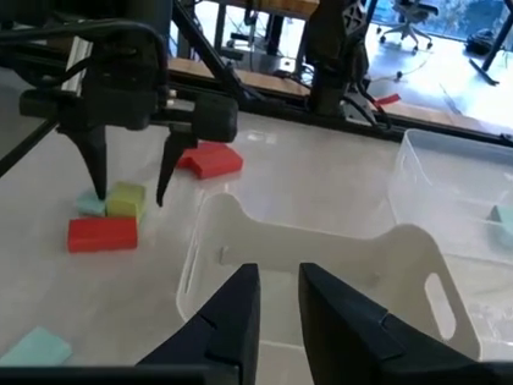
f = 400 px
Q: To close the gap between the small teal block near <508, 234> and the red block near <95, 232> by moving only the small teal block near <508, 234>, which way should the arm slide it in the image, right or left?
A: left
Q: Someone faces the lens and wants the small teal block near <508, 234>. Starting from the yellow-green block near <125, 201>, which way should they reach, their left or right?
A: left
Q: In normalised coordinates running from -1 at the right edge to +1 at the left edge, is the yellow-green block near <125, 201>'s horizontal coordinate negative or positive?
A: positive
